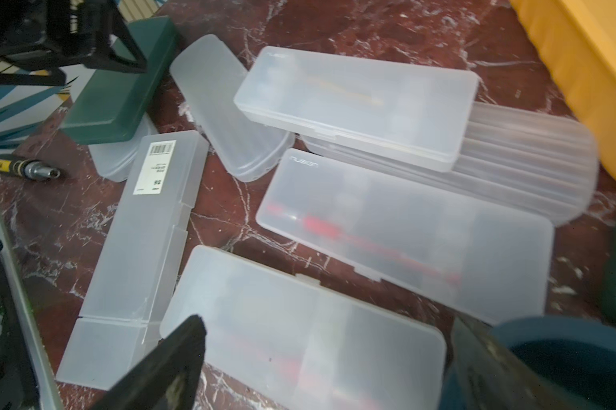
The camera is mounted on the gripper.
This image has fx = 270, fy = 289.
Current distance from fingertips to the teal bin located at x=592, y=339 in centimeters?
11
